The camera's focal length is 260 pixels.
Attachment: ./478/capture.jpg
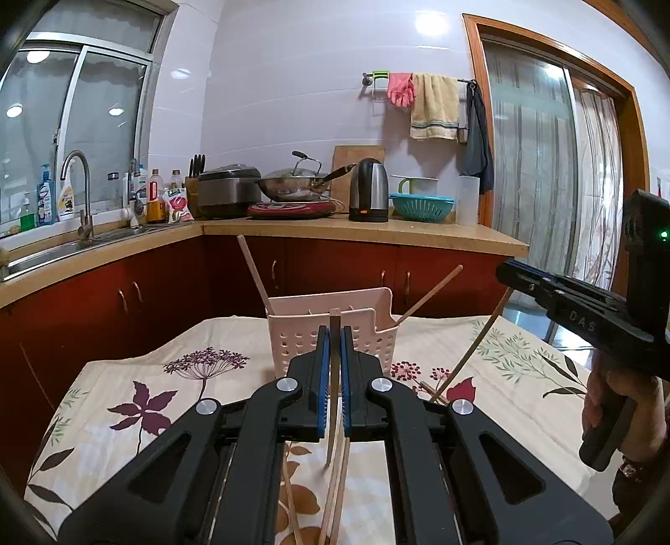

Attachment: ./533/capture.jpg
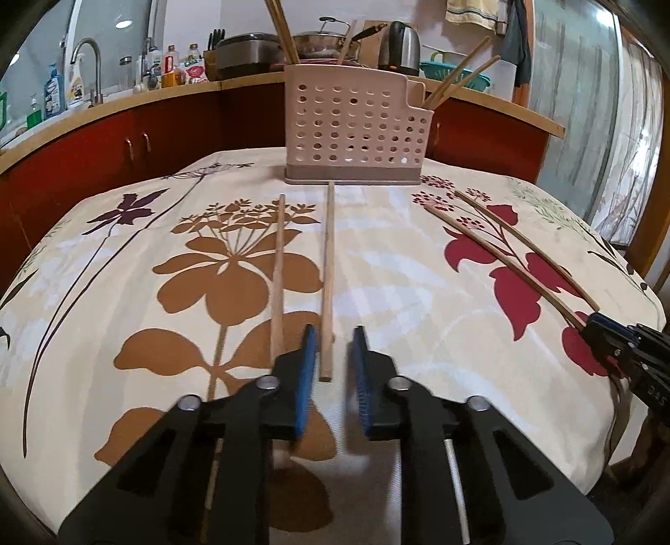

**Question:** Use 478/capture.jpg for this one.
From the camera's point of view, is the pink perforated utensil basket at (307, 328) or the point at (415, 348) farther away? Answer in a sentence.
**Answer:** The point at (415, 348) is the more distant one.

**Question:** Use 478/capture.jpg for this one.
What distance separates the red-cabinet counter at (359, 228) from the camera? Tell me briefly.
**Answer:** Depth: 74.4 centimeters.

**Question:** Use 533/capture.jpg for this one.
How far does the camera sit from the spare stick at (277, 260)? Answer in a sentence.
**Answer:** It's about 18.0 centimeters away.

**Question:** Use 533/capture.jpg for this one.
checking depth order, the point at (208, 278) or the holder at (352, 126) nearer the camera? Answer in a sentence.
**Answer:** The nearer one is the point at (208, 278).

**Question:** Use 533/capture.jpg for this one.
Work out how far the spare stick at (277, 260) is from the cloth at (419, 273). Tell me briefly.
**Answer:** Straight line: 10.2 centimeters.

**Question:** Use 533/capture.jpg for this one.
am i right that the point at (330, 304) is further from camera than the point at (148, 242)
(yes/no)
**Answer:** No.

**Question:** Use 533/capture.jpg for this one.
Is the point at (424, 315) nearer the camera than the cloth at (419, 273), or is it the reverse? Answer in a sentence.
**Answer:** That would be the point at (424, 315).

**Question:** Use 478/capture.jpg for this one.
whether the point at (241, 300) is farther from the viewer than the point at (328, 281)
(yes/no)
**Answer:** Yes.

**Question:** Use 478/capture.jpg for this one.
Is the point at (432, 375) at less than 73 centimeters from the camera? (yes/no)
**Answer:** Yes.

